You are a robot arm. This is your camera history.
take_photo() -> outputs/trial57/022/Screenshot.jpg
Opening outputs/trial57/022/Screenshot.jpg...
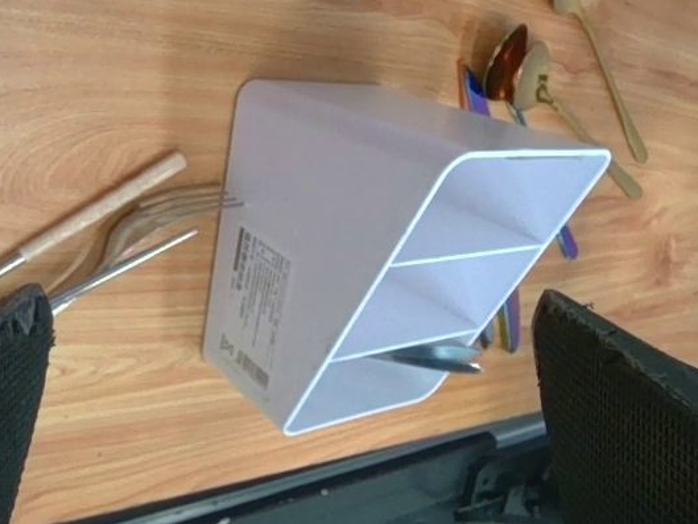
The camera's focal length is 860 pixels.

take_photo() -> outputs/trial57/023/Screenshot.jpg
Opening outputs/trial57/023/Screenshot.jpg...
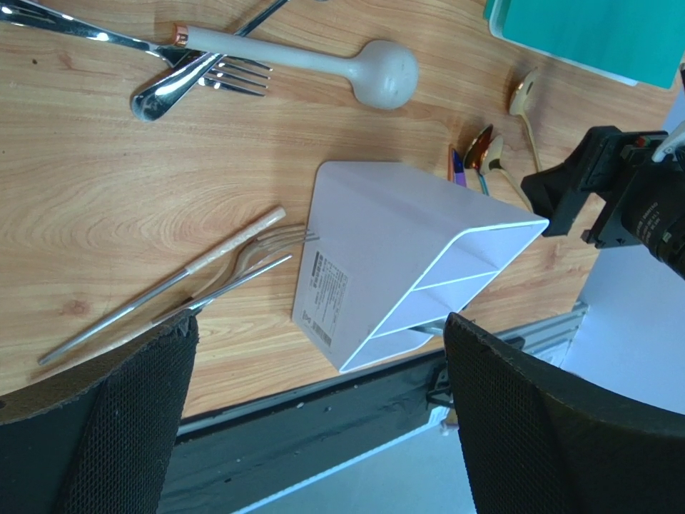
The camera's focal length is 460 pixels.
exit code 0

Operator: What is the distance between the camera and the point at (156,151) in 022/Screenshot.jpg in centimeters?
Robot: 36.6 centimeters
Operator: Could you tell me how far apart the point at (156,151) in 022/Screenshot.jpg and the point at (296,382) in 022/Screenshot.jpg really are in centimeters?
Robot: 11.6 centimeters
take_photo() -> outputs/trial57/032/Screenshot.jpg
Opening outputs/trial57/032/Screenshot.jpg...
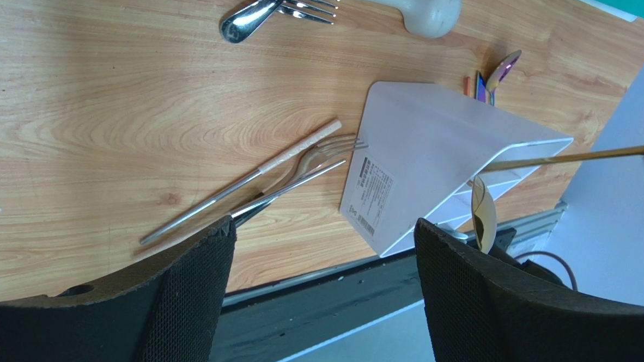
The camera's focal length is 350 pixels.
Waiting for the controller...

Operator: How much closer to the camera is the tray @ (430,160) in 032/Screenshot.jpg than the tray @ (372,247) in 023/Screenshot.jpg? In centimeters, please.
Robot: 4.4 centimeters
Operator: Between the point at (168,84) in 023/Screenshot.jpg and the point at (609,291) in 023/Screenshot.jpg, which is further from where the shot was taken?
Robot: The point at (609,291) in 023/Screenshot.jpg
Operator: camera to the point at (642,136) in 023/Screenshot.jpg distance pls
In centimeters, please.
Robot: 34.6 centimeters
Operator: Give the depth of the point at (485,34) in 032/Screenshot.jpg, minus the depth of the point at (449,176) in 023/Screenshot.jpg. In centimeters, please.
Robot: -8.8 centimeters
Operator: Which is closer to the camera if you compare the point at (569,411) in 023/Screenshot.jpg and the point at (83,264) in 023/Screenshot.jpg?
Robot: The point at (569,411) in 023/Screenshot.jpg
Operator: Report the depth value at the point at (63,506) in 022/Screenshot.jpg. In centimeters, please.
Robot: 40.5 centimeters
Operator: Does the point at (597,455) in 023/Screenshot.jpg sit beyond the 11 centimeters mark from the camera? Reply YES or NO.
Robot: NO
